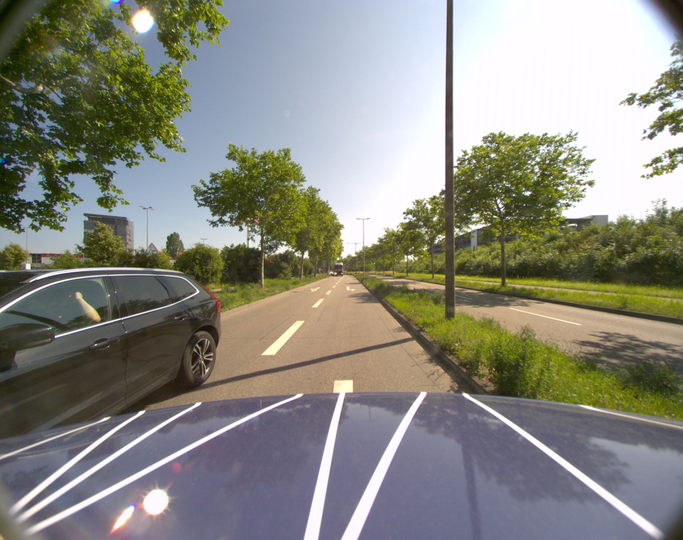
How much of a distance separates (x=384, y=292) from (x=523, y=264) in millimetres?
26243

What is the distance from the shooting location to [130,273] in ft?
51.0

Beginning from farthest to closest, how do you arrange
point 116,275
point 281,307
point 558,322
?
point 116,275, point 281,307, point 558,322

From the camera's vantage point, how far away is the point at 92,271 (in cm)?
1254

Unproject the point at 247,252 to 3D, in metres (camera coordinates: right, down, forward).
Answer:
(-12.38, -2.60, 30.94)

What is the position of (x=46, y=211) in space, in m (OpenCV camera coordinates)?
(-6.88, -1.41, 5.58)

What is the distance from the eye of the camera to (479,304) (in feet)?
37.8

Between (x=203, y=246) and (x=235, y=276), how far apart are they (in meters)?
9.68

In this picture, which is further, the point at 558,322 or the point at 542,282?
the point at 542,282

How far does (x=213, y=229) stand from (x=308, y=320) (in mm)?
12164

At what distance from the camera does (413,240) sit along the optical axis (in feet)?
109

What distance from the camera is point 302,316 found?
8.99m

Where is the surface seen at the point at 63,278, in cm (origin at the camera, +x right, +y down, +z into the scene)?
(-1403, 28, 1205)

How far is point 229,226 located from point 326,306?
11532mm

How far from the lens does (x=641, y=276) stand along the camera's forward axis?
1791 cm

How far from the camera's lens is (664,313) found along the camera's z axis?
26.0 ft

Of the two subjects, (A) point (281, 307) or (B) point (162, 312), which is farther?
(A) point (281, 307)

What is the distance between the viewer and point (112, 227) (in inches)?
846

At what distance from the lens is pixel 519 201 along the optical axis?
14.3 m

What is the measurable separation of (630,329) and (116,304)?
12.2 meters

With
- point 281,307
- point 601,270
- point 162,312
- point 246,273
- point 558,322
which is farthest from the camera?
point 246,273

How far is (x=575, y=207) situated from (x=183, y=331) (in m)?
22.3

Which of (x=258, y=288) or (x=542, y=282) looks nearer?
(x=258, y=288)
